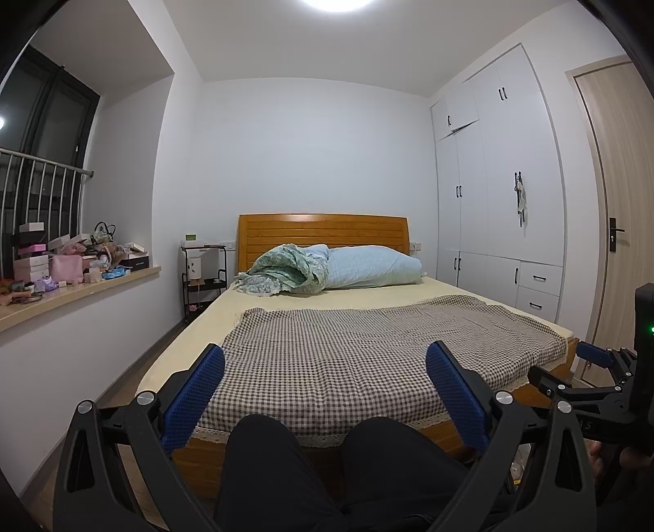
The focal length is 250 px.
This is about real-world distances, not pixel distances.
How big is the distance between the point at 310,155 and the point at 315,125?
1.207ft

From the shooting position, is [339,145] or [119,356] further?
[339,145]

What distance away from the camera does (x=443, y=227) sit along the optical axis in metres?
2.570

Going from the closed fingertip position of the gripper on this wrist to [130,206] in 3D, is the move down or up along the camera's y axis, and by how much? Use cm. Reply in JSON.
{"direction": "up", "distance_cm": 57.2}

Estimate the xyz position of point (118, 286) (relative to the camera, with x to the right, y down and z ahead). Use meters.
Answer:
(-1.256, 0.065, 1.158)

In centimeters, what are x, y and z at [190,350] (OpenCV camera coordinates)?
(-45.7, 25.4, 74.6)

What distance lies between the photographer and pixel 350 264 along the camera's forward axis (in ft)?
6.091

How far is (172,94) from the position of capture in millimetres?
1446

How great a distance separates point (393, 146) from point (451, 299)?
1.944m

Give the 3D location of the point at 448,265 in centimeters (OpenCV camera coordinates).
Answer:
(135.3, -11.2, 250.3)

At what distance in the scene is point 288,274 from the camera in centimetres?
159.2

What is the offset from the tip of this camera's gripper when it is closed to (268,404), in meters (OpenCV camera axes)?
(-0.123, 0.251, 0.367)

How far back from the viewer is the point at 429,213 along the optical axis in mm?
2631

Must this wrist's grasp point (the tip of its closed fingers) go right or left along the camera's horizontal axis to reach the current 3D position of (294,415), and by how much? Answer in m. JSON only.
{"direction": "left", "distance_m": 0.065}

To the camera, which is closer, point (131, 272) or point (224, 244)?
point (131, 272)

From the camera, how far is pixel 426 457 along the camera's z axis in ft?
0.977

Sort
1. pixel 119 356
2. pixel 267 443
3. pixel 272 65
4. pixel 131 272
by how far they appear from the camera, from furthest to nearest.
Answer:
1. pixel 272 65
2. pixel 131 272
3. pixel 119 356
4. pixel 267 443

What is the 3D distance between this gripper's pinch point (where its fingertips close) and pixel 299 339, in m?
0.780

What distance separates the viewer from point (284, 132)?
2.276m

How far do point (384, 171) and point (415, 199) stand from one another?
47.4 centimetres

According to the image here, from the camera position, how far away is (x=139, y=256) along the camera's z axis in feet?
4.711

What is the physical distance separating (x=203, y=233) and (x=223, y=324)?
1605 mm

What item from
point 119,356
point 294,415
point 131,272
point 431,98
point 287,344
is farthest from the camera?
point 431,98

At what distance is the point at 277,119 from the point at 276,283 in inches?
71.90

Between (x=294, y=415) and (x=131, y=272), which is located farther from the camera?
(x=131, y=272)

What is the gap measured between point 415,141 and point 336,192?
46.89 inches

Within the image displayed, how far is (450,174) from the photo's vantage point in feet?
7.574
